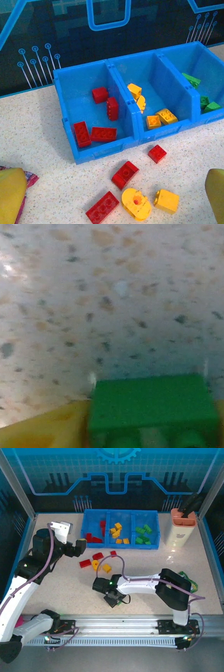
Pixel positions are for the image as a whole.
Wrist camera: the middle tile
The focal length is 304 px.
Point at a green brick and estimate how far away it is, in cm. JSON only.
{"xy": [154, 420], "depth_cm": 7.3}
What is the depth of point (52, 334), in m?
0.082
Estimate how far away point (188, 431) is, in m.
0.073
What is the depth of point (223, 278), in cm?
8.0
